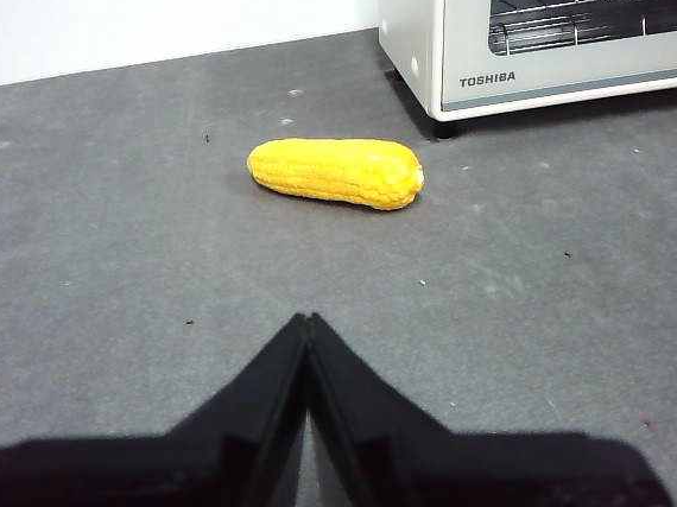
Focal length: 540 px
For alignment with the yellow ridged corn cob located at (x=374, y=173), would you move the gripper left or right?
Right, as far as I can tell.
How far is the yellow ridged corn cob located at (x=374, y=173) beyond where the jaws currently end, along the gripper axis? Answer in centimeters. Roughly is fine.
It's 23 centimeters.
